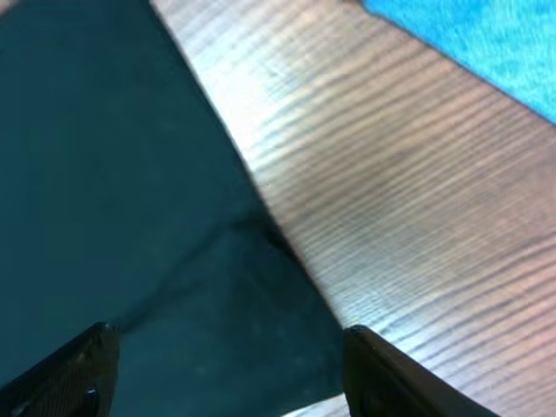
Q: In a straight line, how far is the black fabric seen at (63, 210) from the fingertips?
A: 215 mm away.
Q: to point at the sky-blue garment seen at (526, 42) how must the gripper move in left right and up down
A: Just 171 mm to the right and 69 mm up.
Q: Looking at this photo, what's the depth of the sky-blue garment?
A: 214 mm, roughly.
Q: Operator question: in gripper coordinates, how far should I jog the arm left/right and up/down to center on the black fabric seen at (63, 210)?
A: The sideways and vertical offset from the gripper's axis to the black fabric seen at (63, 210) is 121 mm to the left and 44 mm down.
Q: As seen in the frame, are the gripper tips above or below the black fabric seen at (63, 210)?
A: The gripper tips appear below the black fabric seen at (63, 210) in the frame.
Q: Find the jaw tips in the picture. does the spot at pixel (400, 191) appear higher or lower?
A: The spot at pixel (400, 191) is higher in the picture.
